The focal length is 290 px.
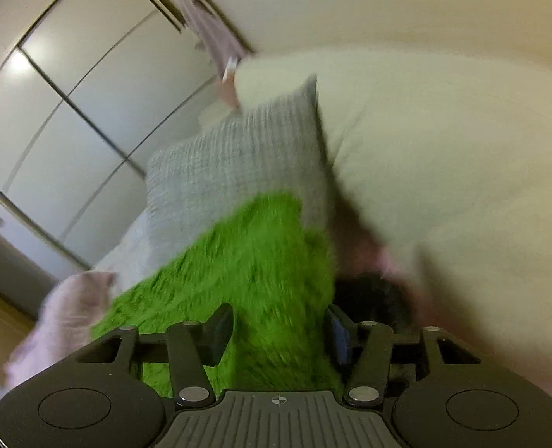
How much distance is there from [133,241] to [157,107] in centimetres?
116.4

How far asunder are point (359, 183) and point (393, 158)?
3.00 inches

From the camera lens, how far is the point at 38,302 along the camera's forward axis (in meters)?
2.423

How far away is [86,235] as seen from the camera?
1.843m

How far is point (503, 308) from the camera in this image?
0.598 feet

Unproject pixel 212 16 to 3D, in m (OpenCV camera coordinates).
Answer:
(-0.260, -0.882, 0.949)

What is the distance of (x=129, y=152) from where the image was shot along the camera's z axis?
1748 millimetres

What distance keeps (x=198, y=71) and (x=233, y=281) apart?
6.384ft

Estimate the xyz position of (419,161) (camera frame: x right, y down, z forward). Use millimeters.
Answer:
(144, -64, 255)

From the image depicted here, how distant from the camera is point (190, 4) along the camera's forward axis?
937mm

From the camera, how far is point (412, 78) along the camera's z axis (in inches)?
10.11

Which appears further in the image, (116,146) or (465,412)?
(116,146)

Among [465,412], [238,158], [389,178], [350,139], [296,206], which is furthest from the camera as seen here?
[238,158]

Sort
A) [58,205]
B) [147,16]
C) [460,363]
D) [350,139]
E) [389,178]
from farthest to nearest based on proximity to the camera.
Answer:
[58,205] → [147,16] → [350,139] → [389,178] → [460,363]

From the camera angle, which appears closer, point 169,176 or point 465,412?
point 465,412

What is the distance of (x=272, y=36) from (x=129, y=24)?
1.288 meters

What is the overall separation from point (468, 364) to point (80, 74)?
2.137m

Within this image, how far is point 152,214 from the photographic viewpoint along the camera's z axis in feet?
1.784

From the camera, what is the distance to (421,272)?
0.909 ft

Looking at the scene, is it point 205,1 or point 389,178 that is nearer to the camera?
point 389,178

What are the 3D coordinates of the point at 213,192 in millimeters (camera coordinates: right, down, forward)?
(-104, -52, 468)

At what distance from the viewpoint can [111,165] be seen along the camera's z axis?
68.03 inches

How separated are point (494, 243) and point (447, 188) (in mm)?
69
